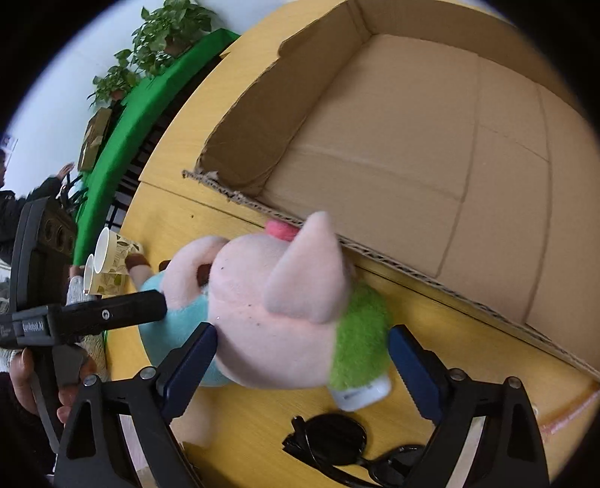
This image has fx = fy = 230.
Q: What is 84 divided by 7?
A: 12
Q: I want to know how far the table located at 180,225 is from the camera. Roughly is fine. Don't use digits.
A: twenty-eight centimetres
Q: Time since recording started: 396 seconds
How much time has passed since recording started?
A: 396 seconds have passed since recording started.
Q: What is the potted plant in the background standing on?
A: The plant is on a surface covered with a green cloth.
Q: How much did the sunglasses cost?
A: Can't tell from the photo
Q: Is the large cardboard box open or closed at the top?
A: Open
